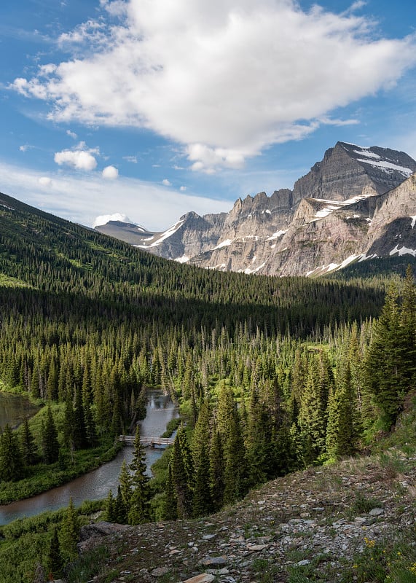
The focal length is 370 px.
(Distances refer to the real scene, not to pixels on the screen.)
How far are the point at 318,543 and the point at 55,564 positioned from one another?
2546cm

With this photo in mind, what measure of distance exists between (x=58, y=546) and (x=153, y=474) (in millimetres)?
22923

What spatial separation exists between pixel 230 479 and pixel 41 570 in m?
20.7

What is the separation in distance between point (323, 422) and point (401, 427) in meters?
17.1

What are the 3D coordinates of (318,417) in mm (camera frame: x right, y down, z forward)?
(14030, 16015, 46875)

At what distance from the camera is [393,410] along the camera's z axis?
3591 centimetres

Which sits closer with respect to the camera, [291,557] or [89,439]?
[291,557]

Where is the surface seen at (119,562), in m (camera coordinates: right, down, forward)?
(-3.46, 10.64, 14.51)

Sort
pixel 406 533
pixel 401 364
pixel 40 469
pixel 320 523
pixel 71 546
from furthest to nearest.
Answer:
pixel 40 469
pixel 401 364
pixel 71 546
pixel 320 523
pixel 406 533

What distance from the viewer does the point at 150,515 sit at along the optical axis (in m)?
38.2

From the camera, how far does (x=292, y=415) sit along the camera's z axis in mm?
57438

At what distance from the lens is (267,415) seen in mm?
46875

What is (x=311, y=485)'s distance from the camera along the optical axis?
20.2 metres

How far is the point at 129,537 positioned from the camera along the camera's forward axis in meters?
17.5

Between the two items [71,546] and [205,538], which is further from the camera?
[71,546]

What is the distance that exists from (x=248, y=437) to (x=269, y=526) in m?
32.4

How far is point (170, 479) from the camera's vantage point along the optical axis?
1581 inches

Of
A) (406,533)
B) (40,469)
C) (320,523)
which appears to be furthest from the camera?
(40,469)

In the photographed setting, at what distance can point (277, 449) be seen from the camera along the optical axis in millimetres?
40688

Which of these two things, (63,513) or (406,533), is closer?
(406,533)

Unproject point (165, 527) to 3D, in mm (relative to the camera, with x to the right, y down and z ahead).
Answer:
(-2184, 11974, 18797)

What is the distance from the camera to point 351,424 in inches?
1407

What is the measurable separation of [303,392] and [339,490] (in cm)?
4645
